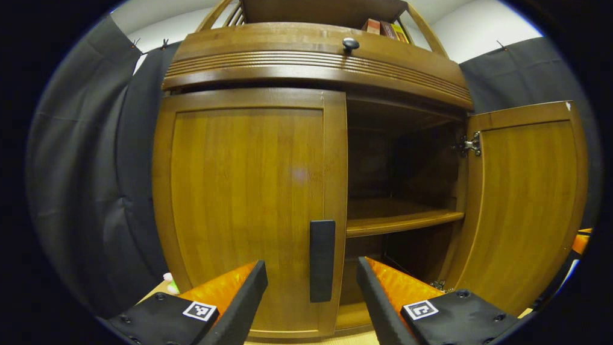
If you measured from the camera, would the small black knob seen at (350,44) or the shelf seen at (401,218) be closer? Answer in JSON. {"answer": "small black knob"}
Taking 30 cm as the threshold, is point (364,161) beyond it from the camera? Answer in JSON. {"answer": true}
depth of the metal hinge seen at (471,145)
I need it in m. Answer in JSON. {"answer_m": 0.264}
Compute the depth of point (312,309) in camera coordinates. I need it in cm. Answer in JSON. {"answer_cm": 25.6}
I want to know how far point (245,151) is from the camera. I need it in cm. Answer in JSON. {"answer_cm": 24.0}
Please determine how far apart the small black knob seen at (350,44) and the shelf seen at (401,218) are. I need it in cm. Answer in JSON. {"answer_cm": 34.4}
